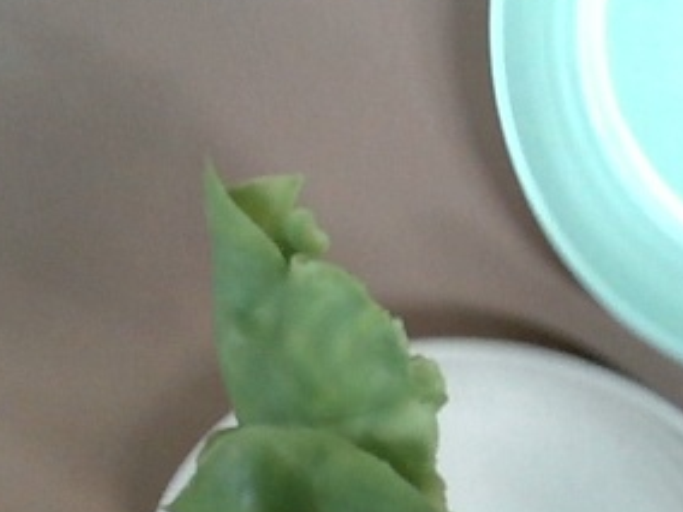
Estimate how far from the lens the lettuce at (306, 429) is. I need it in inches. Maybe 5.2 inches.
